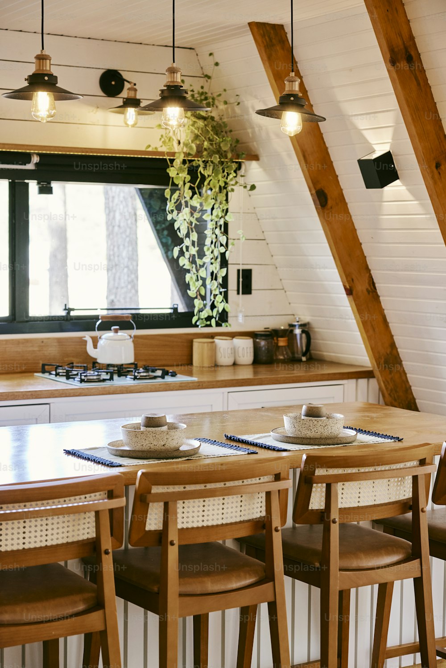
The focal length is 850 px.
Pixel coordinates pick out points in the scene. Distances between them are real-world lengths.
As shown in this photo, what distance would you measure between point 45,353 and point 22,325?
20 centimetres

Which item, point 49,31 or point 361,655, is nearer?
point 361,655

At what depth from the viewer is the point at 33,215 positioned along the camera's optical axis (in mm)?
4746

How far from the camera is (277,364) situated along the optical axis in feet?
17.0

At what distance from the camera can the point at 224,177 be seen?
16.1ft

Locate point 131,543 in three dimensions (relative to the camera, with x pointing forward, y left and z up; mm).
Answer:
(2174, 235, -538)

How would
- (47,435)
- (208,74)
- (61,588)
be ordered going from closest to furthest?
(61,588) → (47,435) → (208,74)

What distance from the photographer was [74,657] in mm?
2537

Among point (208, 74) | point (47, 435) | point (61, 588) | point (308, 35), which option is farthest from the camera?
point (208, 74)

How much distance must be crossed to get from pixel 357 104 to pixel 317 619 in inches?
91.8

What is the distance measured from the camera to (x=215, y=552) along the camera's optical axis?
241cm

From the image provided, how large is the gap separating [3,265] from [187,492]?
2884mm

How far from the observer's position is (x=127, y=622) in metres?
2.62

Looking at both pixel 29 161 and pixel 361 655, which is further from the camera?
pixel 29 161

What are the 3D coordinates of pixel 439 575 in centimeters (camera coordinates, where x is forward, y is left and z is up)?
(320, -82, -91)

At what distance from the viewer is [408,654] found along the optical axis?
3.04 metres

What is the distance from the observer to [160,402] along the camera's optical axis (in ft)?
14.3

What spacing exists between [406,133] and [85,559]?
94.9 inches

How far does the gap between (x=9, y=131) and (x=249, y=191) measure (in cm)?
143

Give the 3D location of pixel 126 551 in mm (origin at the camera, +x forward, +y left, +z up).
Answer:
(2457, 278, -630)

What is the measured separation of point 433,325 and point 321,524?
6.98 feet

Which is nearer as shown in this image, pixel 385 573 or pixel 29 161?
pixel 385 573

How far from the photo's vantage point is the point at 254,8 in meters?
3.82
